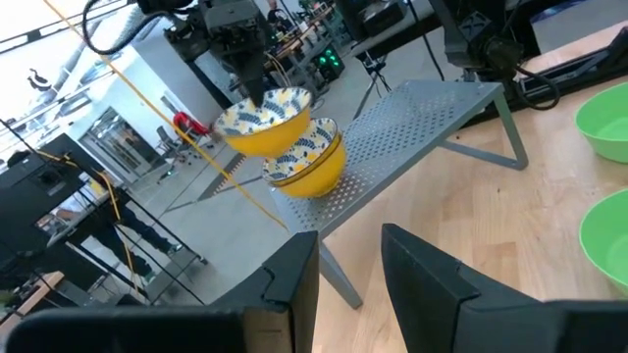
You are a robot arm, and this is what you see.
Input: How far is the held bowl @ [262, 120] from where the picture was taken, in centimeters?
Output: roughly 43.4 cm
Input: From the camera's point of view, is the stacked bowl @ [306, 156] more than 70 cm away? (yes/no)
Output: no
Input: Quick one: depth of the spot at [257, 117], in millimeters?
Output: roughly 433 mm
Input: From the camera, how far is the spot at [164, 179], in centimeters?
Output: roughly 478.1 cm
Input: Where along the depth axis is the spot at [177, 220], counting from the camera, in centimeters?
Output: roughly 409.5 cm
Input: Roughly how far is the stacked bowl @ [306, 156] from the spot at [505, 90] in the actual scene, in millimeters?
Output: roughly 387 mm
